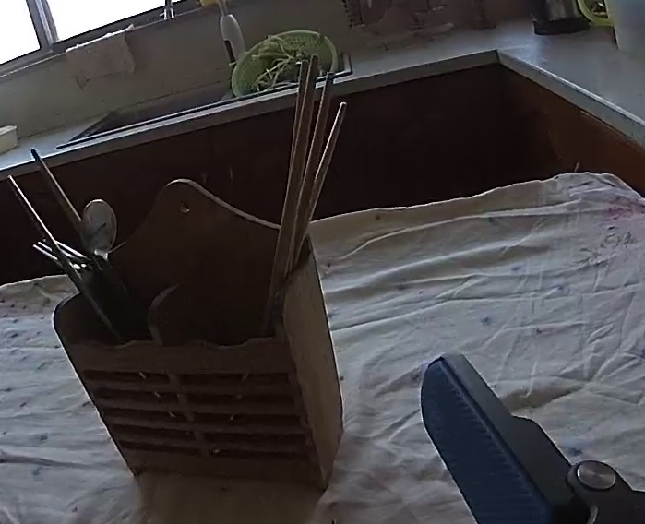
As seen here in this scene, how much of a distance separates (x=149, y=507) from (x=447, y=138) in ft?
3.713

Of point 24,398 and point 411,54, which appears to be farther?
point 411,54

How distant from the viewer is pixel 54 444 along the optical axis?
405mm

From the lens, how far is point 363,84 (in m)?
1.245

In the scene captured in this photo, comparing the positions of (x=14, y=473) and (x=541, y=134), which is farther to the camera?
(x=541, y=134)

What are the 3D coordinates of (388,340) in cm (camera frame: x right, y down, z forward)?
(5.5, 6.4, 45.8)

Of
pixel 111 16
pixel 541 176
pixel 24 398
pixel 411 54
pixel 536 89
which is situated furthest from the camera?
pixel 111 16

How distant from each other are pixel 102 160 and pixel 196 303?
45.38 inches

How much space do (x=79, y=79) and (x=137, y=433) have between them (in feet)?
5.731

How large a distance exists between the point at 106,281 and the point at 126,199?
1107 millimetres

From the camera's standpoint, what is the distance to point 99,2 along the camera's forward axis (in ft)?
6.076

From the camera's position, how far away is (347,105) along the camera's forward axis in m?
1.268

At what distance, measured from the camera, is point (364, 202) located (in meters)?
1.374

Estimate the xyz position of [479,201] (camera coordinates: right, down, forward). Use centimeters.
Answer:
(17.2, -6.1, 59.9)

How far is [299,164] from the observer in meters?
0.291

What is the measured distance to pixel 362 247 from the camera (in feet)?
1.926

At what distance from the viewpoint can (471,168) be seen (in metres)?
1.325
